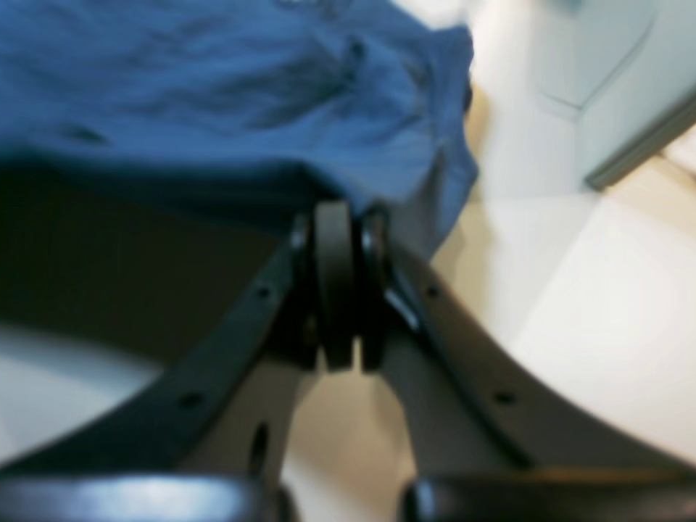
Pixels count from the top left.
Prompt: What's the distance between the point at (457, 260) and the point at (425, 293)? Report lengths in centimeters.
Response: approximately 23.8 cm

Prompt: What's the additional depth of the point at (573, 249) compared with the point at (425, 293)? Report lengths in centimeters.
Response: approximately 26.1 cm

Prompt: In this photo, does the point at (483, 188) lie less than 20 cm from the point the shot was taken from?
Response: no

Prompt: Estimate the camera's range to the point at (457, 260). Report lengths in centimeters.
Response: approximately 31.0 cm

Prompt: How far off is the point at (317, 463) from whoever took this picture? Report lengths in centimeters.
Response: approximately 22.3 cm

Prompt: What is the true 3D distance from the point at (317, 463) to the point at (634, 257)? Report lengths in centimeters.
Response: approximately 32.7 cm

